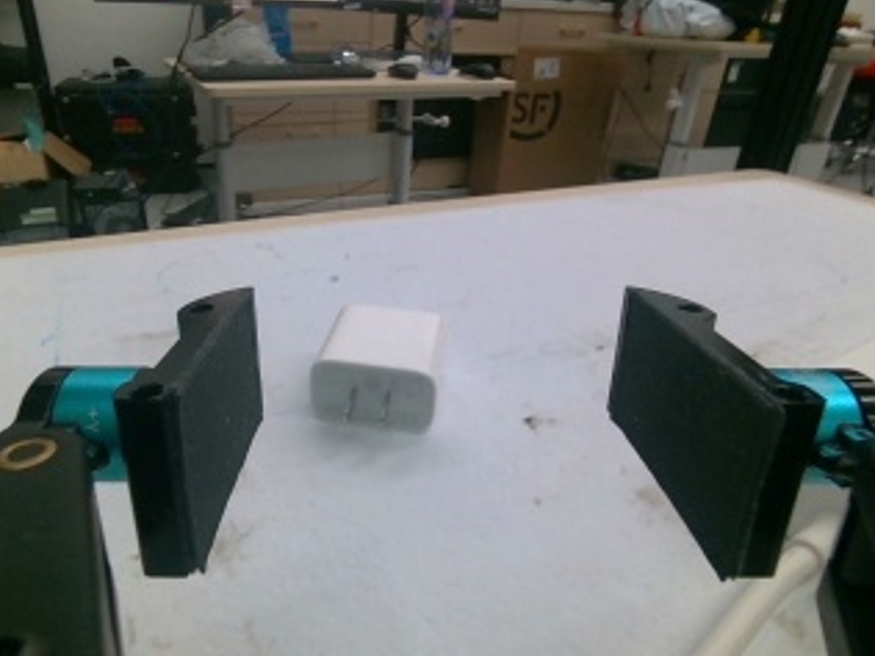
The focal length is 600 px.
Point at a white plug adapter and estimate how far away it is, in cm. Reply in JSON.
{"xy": [377, 366], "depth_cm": 22.0}
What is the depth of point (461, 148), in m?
2.85
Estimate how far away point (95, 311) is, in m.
0.31
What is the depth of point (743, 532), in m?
0.08
